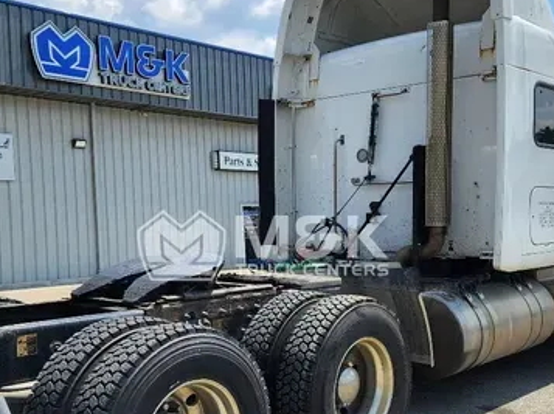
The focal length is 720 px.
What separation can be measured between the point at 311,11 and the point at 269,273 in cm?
298

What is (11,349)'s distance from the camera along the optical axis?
3.40m

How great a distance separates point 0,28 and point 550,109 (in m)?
10.8

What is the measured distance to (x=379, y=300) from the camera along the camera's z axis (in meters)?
5.74

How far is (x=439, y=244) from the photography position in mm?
5906

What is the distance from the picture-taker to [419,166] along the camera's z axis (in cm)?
607

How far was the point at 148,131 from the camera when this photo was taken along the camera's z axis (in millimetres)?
17126

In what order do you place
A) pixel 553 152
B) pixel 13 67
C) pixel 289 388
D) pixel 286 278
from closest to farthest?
pixel 289 388 → pixel 286 278 → pixel 553 152 → pixel 13 67

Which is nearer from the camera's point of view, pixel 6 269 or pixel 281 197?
pixel 281 197

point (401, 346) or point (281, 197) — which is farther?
point (281, 197)

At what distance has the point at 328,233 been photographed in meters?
6.86

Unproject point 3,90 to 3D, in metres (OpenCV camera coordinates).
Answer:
(-5.40, -2.29, 14.23)

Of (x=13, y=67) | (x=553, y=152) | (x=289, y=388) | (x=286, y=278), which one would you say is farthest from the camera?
(x=13, y=67)

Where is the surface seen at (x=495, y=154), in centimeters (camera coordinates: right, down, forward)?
(177, -42, 590)

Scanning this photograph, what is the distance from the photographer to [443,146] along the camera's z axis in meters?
5.78

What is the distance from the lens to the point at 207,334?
340 centimetres

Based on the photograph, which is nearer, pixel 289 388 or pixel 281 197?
pixel 289 388

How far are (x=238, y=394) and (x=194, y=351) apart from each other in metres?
0.37

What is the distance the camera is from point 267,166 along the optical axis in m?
7.20

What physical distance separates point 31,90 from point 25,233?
2910 mm

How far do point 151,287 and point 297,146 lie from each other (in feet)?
10.9

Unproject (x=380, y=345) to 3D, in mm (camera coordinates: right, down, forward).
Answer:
(653, 870, 4493)

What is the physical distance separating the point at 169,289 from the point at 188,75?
13392 mm
